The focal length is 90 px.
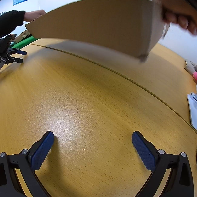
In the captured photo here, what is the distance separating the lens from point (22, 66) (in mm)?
238

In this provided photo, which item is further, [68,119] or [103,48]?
[103,48]

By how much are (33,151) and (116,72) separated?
0.696 ft

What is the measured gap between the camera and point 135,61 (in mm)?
252

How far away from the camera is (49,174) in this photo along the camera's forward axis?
0.08 m

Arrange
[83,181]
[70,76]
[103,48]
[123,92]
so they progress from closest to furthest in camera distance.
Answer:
[83,181]
[123,92]
[70,76]
[103,48]

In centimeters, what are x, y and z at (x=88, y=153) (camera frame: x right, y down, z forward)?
(-1.2, 7.0, 10.4)

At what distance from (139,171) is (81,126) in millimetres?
107

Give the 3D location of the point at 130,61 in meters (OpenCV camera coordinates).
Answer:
(0.094, -0.110, 0.250)

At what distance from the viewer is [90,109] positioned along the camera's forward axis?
5.76 inches

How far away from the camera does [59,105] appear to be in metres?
0.15

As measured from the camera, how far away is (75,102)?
0.505 ft

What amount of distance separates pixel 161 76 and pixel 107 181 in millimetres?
275

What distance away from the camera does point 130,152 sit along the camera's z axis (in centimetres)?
10.5

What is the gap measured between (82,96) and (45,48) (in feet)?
1.16

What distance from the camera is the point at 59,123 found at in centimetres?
12.9

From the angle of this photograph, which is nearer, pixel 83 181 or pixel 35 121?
pixel 83 181
